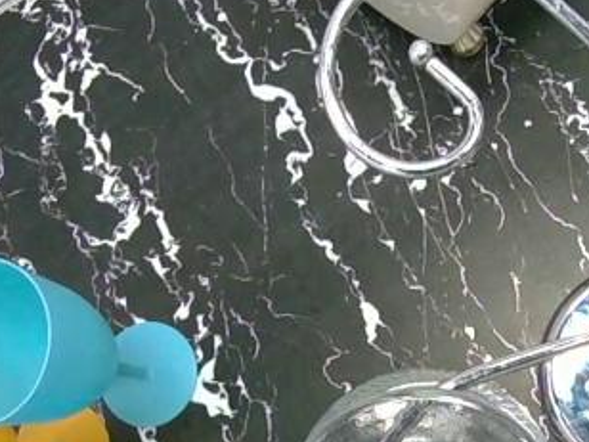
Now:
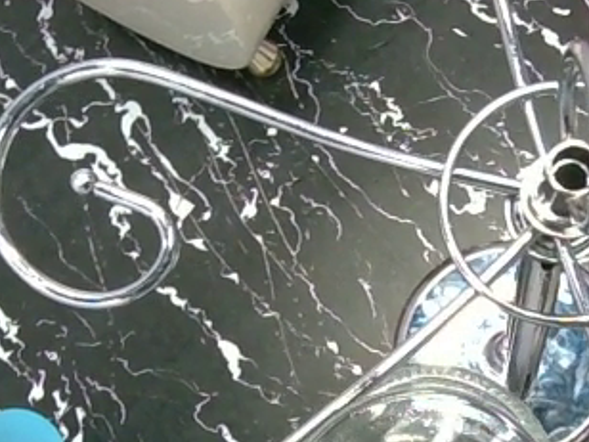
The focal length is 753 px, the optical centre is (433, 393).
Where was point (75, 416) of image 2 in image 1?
[212, 342]
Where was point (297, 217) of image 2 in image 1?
[464, 199]
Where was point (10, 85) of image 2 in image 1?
[222, 18]
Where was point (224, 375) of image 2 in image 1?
[360, 336]
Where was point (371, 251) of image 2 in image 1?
[529, 248]
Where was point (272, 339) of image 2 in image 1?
[413, 312]
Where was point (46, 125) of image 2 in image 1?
[246, 62]
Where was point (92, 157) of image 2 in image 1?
[282, 102]
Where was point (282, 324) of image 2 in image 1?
[425, 299]
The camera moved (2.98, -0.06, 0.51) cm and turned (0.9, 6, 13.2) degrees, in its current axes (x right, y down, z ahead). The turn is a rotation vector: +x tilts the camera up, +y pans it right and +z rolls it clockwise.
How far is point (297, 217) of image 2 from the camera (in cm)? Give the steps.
Same point in image 1: (464, 199)
Lens distortion: small
With the camera's turn undone = (464, 199) rotated by (-0.9, -6, -13.2) degrees = (342, 218)
Disparity in x = 342 - 297 = 45 px
Pixels from centre = 342 - 433 = -91 px
Depth = (focal length · move right - pixels from centre · move ahead) / disparity = (753 · 2.98 - (-91) · 0.51) / 45 = (2243.94 - (-46.41)) / 45 = 2290.35 / 45 = 50.9 cm
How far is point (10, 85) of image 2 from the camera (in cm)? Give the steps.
Same point in image 1: (222, 18)
Lens distortion: too large to triangulate
Estimated depth ≈ 52.1 cm
